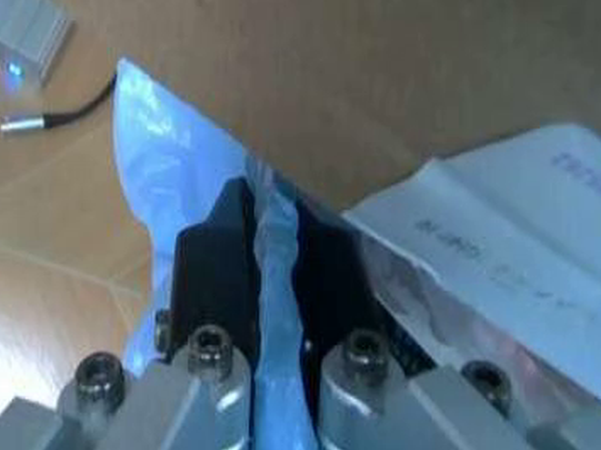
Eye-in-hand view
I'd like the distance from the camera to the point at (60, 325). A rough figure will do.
59 centimetres
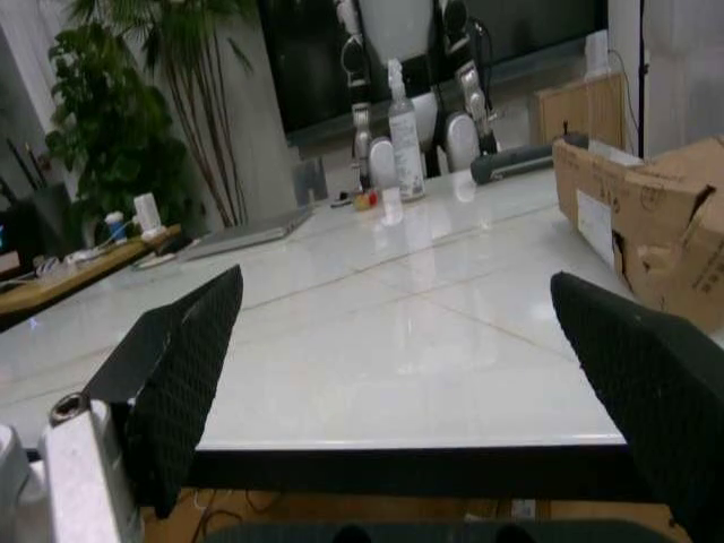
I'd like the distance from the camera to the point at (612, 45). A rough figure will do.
191 centimetres
